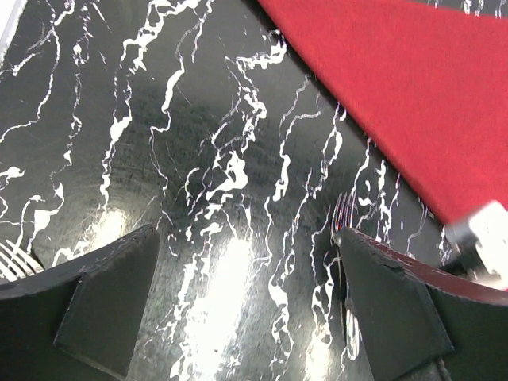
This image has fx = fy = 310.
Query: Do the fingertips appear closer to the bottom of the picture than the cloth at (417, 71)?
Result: yes
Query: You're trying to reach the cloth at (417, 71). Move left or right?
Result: right
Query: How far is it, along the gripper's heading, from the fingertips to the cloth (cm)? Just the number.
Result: 30
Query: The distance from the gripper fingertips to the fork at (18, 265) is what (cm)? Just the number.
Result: 25
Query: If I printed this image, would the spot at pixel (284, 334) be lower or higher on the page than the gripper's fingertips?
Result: lower
